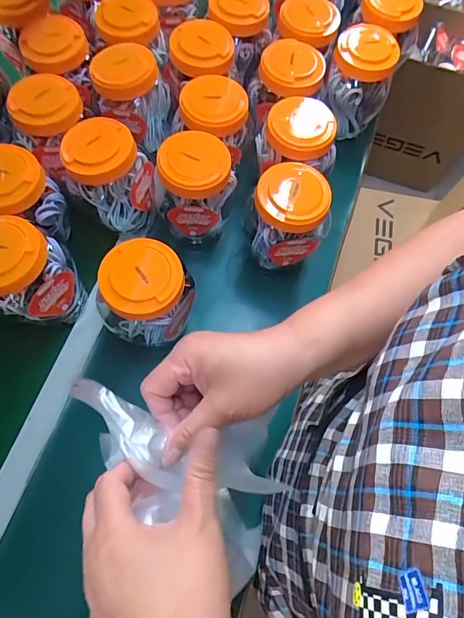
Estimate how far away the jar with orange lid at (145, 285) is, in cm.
51.3
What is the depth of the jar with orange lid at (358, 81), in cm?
67.3
